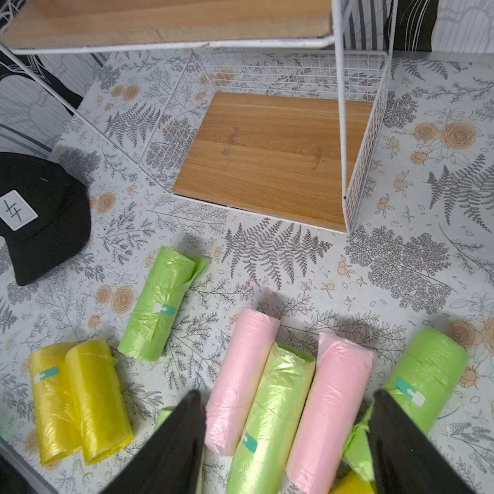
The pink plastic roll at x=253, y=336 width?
about 4.4cm
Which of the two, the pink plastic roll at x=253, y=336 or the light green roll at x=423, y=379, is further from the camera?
the pink plastic roll
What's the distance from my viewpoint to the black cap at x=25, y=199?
about 45.5cm
